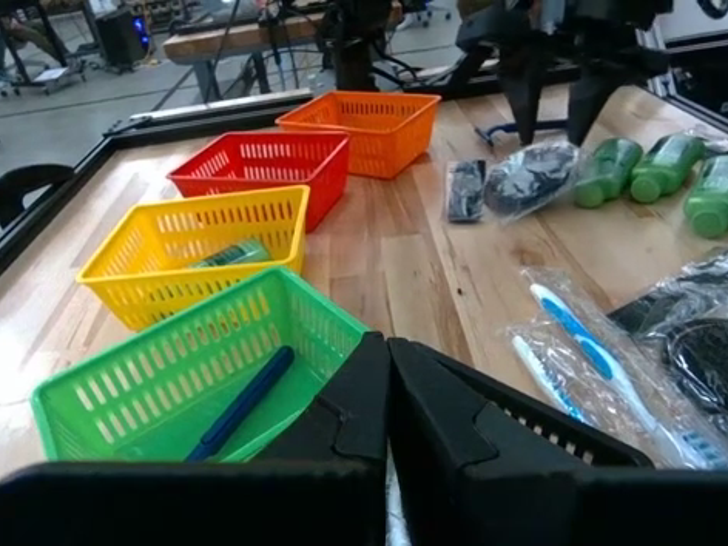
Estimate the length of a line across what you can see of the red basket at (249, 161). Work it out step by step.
Real size ≈ 18.9 cm
Edges: (175, 182), (346, 182)
Apparent size = 346 − 175 = 171 px
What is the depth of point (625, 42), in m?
0.407
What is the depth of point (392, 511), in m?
0.230
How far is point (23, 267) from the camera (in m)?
0.547
